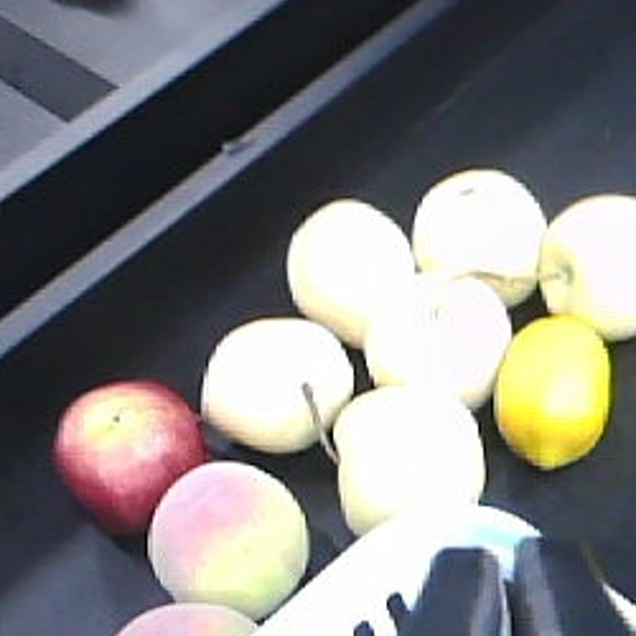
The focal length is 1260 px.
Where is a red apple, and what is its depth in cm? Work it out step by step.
Position in the image: (128, 451)
Opposite edges: (76, 498), (179, 395)
Span in the image = sqrt((179 - 76)^2 + (498 - 395)^2) = 146 px
Actual span ≈ 7.3 cm
Depth = focal length * actual span / span in the image = 1260 * 7.3 / 146 = 63.0 cm
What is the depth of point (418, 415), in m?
0.628
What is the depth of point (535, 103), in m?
0.904
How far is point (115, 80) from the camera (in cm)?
99.1
